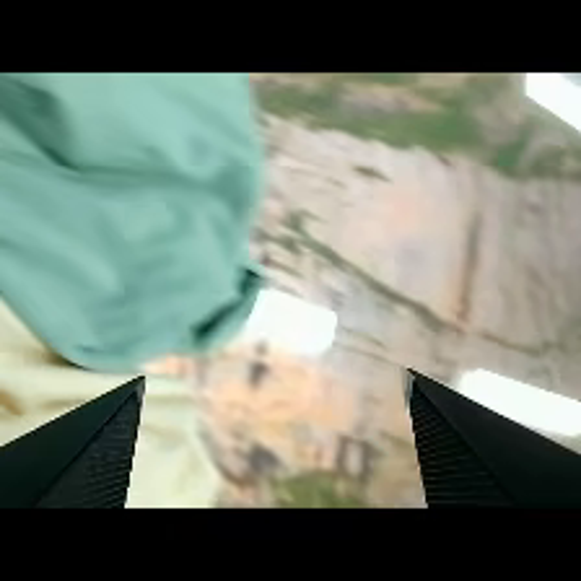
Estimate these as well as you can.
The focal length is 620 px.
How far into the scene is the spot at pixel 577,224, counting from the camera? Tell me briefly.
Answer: About 595 millimeters.
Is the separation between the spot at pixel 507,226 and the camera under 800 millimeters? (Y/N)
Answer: Y
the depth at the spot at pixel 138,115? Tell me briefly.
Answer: Close to 361 millimeters.
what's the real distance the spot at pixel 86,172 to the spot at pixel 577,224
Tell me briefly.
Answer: roughly 464 millimeters
